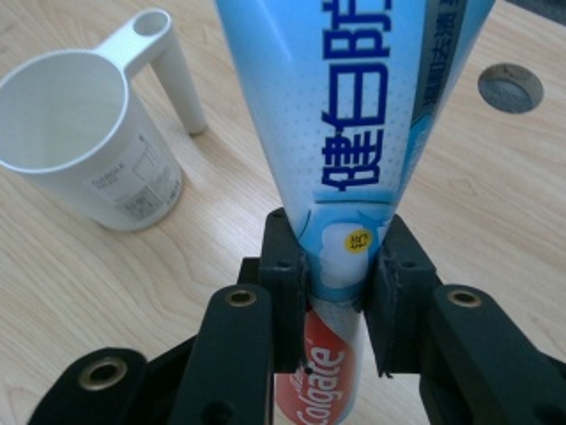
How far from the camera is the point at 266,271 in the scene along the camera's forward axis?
0.076 m

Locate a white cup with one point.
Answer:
[78, 140]

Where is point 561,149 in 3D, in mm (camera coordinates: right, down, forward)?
(202, -45, 269)

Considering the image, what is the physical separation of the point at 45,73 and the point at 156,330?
162mm

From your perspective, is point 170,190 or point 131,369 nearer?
point 131,369

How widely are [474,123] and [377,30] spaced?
0.268 meters

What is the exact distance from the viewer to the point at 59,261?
0.270 m

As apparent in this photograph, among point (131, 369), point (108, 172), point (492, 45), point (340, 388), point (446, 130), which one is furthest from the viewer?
point (492, 45)

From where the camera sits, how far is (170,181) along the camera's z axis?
0.255 m

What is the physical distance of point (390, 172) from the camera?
0.223 ft

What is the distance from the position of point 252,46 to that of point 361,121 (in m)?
0.020

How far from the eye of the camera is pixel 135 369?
0.059 m

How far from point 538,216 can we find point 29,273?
349 millimetres

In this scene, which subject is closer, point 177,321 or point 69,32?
point 177,321

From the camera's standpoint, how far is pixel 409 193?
0.265 m

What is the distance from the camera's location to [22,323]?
0.836 ft

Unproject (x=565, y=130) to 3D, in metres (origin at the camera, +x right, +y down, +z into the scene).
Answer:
(0.209, -0.061, 0.275)

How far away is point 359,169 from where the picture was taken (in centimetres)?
6.7
